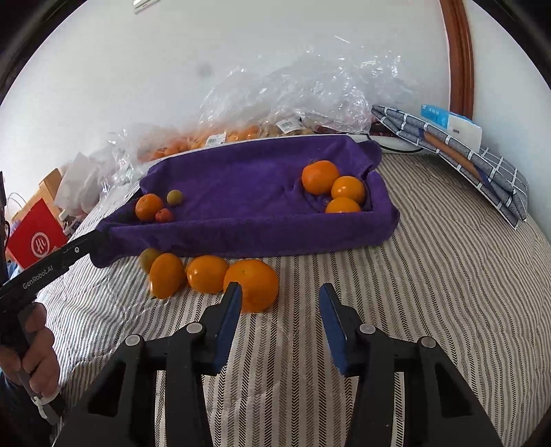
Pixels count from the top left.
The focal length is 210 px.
closer one (the surface at x=390, y=193, the surface at x=237, y=301): The surface at x=237, y=301.
closer one (the surface at x=313, y=339, the surface at x=121, y=119): The surface at x=313, y=339.
the surface at x=133, y=183 depth value: 349 mm.
the surface at x=332, y=127 range from camera: 323 mm.
distance the surface at x=121, y=119 to the surface at x=207, y=161: 425 mm.
